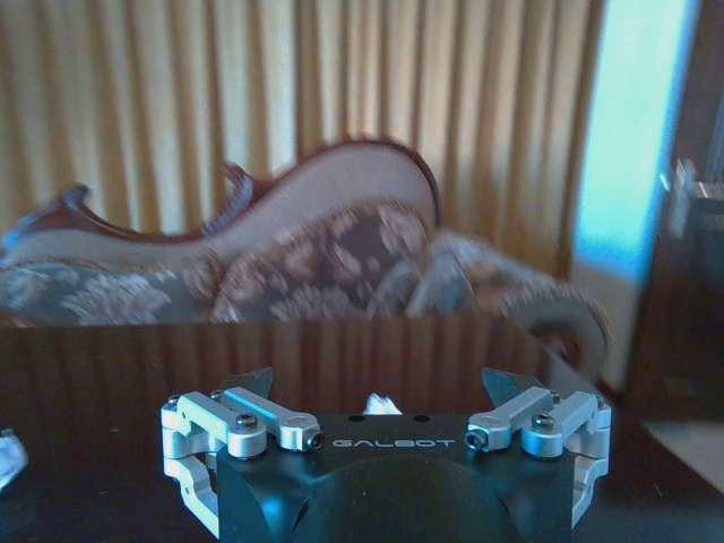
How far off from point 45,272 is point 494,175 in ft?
6.75

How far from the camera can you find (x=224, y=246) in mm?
1667

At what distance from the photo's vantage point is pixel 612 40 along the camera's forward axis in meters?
1.81

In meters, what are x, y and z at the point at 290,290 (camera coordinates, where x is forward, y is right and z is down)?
(1.470, -0.224, 0.054)

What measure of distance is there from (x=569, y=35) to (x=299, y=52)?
1.38 metres

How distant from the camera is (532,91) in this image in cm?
229.9

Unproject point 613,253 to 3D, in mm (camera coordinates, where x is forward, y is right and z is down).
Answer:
(1801, 1045, -81)

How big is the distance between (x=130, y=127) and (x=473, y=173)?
1714mm

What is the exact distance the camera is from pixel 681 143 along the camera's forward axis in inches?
58.25

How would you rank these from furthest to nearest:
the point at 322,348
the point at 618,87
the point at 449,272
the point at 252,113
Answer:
1. the point at 252,113
2. the point at 618,87
3. the point at 449,272
4. the point at 322,348

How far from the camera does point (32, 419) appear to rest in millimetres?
371

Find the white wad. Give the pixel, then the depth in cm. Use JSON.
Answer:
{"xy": [380, 403], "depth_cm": 40.4}

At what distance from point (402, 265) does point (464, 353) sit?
933 mm

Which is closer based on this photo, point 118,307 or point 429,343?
point 429,343

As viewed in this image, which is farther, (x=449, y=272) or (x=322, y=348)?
(x=449, y=272)

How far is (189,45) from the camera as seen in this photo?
199.1 centimetres

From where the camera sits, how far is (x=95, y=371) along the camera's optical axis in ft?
1.48

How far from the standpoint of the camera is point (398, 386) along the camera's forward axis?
1.444 ft
